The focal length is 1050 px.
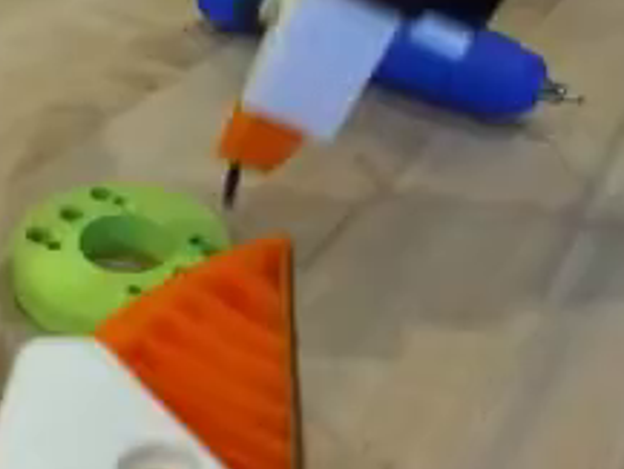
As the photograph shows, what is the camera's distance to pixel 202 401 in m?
0.17

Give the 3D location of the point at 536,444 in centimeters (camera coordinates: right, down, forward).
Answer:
(8.4, 7.8, 39.3)

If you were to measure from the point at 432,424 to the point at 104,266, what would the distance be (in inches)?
5.89

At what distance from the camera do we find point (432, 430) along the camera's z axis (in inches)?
15.38

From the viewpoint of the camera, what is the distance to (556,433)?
39.9 cm

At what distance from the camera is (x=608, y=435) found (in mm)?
402

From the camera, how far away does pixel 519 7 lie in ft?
2.36

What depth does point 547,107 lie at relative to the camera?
0.61m

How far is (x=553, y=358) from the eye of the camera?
1.422ft

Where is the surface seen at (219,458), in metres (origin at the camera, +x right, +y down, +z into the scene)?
(-0.014, 0.035, 0.162)

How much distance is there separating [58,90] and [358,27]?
262 mm

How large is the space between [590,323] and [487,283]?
4.7 cm

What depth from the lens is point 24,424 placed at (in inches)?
5.86

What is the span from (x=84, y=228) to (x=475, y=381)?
168 mm

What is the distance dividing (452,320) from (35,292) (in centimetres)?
17.2

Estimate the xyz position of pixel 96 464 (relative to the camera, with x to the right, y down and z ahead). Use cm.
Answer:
(-3.0, 3.2, 14.4)

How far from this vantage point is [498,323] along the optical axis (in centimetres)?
44.5

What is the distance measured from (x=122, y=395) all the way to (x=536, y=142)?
0.45m

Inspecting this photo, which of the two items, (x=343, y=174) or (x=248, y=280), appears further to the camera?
(x=343, y=174)
